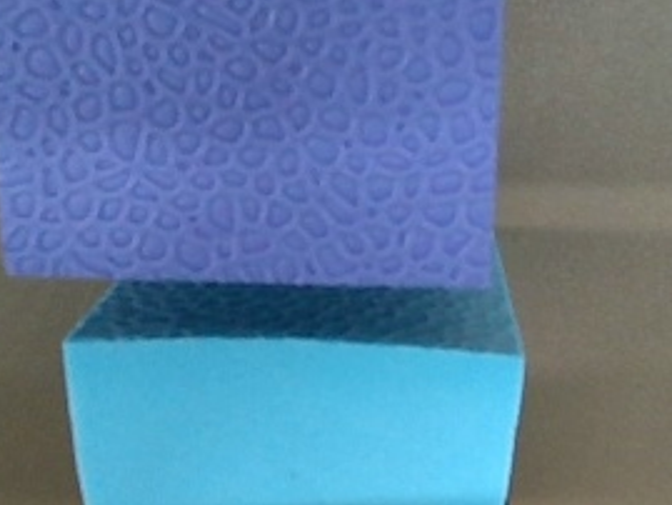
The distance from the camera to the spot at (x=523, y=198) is 17.3 cm.
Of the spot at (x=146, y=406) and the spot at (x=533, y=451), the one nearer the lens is the spot at (x=146, y=406).
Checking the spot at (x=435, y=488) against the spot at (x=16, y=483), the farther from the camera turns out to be the spot at (x=16, y=483).
